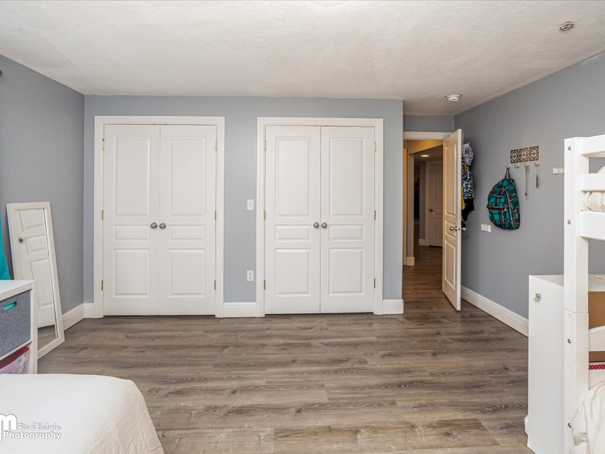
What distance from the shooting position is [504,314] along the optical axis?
395 centimetres

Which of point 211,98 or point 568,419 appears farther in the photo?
point 211,98

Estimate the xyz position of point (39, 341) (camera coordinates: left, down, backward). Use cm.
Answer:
(221, 96, -320)

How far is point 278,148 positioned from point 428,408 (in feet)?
9.62

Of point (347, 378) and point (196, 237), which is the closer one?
point (347, 378)

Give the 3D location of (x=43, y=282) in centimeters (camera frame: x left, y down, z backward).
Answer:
(230, 50, -338)

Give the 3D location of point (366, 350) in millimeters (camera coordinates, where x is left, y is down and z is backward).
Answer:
(-547, 1058, -3219)

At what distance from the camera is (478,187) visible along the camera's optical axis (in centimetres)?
452

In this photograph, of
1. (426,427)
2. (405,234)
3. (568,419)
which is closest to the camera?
(568,419)

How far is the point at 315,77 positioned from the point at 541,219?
97.6 inches

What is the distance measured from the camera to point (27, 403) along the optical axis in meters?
1.27

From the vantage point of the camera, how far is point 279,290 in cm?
425

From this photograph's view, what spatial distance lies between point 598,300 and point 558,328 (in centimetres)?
21

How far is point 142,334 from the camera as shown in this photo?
3.65m

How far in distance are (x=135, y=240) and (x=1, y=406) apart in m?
3.06

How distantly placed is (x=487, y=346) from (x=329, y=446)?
6.55 feet

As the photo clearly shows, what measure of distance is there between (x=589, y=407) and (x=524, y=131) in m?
2.90

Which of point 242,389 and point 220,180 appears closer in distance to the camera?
point 242,389

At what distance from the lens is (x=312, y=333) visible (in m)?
3.67

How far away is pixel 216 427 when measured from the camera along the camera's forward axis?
2.13 meters

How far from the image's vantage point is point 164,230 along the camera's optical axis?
417 centimetres

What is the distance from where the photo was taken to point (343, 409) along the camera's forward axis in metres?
2.31

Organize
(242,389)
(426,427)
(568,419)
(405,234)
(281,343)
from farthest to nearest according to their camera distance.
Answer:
1. (405,234)
2. (281,343)
3. (242,389)
4. (426,427)
5. (568,419)
